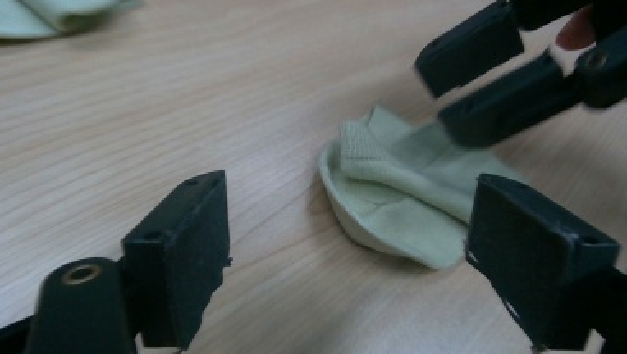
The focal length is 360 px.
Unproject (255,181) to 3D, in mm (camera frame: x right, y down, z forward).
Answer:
(-24, 2, 147)

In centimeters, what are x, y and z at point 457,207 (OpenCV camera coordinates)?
(6.0, 1.3, 14.8)

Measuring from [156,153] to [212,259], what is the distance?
0.240ft

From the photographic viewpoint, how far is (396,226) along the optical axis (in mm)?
145

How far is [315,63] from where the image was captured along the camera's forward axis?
0.208 m

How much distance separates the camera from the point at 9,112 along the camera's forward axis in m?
0.136

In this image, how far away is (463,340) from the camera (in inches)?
5.10

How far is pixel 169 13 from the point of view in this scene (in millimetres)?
198

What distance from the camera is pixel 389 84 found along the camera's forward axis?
215 millimetres

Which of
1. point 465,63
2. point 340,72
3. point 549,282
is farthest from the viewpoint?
point 340,72

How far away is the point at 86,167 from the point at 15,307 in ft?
0.166

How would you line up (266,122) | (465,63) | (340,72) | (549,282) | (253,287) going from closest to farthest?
(549,282)
(253,287)
(465,63)
(266,122)
(340,72)

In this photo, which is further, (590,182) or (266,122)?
(590,182)

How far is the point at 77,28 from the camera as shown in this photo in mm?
171

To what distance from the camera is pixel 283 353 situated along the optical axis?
4.37 inches

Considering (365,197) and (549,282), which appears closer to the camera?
(549,282)

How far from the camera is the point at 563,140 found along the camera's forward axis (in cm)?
23.1

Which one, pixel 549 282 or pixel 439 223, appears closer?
pixel 549 282

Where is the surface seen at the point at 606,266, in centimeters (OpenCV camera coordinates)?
(5.0, 1.5, 6.0)

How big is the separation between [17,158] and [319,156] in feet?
0.375

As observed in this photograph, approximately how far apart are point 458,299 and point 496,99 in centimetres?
7.7

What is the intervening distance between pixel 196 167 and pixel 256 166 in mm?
25

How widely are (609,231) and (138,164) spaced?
0.771 ft
